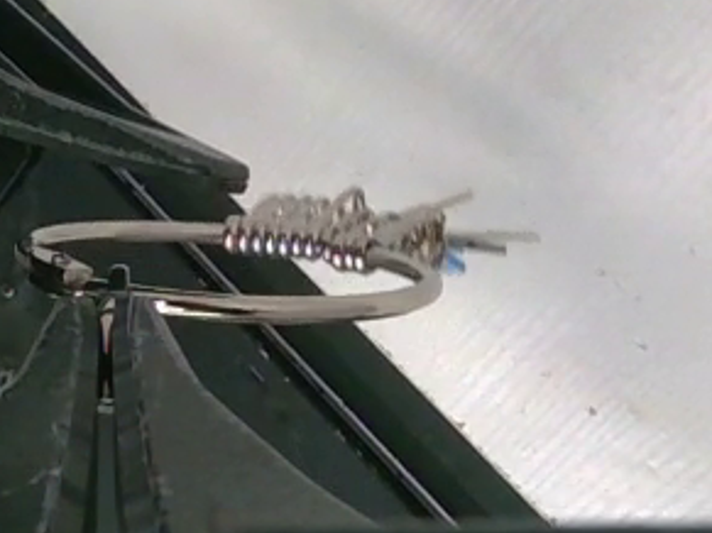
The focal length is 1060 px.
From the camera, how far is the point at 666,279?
38.7 cm

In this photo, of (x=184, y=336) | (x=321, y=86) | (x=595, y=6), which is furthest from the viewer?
(x=184, y=336)

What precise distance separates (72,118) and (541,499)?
28.7 cm

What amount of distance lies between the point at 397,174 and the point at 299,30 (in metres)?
0.07

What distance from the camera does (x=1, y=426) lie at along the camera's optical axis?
92 mm

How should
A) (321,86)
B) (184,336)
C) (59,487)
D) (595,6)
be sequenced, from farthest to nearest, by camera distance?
(184,336) → (321,86) → (595,6) → (59,487)

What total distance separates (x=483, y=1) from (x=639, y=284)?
11.3 centimetres

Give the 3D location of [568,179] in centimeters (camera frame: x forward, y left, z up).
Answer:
(39.3, -7.1, 3.1)

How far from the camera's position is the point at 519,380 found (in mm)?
408

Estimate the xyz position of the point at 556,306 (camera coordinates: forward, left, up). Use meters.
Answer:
(0.400, -0.067, -0.013)

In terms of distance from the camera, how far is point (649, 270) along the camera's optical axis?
38.8 centimetres

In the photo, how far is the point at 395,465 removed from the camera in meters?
0.43

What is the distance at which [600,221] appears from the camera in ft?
1.28

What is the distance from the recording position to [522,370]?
0.41 metres

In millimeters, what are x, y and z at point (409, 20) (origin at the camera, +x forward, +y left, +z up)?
(405, -18, 93)

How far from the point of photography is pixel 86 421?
9.6cm

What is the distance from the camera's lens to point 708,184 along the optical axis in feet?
1.24

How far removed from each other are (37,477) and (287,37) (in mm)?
359

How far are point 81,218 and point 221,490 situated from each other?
40.9cm

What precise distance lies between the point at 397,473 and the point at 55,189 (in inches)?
7.74

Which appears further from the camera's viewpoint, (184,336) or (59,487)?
(184,336)

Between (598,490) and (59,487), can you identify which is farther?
(598,490)
